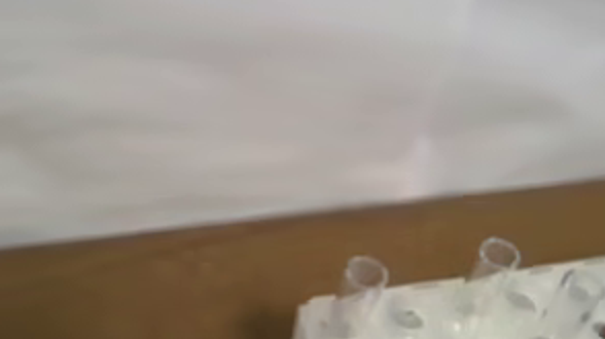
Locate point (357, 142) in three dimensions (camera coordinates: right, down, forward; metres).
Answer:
(0.034, -0.017, 0.430)

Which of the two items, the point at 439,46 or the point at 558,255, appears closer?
the point at 439,46

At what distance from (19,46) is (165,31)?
7.3 cm

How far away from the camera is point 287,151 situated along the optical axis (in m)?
0.418

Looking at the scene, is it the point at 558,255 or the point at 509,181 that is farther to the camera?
the point at 509,181

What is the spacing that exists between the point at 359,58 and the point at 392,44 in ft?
0.067

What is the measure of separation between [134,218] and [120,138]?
6.5 centimetres

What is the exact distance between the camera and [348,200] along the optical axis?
0.459 metres

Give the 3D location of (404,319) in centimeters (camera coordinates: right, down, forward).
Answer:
(4.3, 6.4, 28.8)

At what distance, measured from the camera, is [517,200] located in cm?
49.5

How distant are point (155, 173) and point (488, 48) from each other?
215 millimetres

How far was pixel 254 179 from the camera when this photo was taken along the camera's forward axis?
16.77 inches

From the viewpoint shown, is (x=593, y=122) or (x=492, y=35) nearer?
(x=492, y=35)

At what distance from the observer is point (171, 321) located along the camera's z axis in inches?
15.06

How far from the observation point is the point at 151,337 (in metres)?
0.374

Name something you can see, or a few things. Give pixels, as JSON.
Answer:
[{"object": "test tubes", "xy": [496, 264]}]

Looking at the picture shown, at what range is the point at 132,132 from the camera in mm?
376

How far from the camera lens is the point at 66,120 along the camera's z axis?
36.0cm
